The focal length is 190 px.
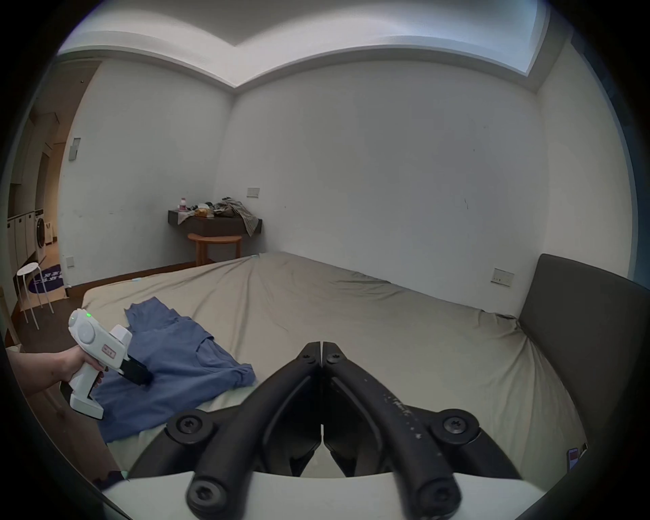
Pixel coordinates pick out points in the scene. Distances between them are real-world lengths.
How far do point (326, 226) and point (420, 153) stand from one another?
86.9 cm

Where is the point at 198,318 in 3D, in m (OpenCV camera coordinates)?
(-0.431, 0.197, 0.547)

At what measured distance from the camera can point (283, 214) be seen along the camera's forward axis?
1616 millimetres

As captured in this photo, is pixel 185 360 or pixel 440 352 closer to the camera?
pixel 185 360

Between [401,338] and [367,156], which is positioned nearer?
[401,338]

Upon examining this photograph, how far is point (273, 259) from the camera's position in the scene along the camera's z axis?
4.548 ft

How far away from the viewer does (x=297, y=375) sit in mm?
73

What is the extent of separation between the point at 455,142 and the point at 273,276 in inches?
57.95

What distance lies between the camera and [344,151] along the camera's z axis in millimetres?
1293

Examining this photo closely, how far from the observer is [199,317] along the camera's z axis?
0.552m

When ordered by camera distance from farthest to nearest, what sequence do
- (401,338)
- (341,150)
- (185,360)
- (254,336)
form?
(341,150) → (401,338) → (254,336) → (185,360)

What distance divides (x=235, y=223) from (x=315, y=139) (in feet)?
3.157

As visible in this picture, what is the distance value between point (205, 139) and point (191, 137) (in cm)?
19.2

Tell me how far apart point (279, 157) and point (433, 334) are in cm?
175.7

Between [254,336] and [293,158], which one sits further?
[293,158]

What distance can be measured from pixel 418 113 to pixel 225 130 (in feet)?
7.254

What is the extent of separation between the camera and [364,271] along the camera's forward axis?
53.89 inches

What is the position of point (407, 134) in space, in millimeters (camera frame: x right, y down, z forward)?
(569, -872, 1073)

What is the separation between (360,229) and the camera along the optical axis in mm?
1338

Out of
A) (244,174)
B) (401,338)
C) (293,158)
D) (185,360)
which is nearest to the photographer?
(185,360)

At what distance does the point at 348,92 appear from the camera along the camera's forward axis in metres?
1.185

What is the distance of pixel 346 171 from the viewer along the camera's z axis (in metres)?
1.313

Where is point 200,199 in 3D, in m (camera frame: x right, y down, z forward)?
(-1.507, -0.740, 1.946)
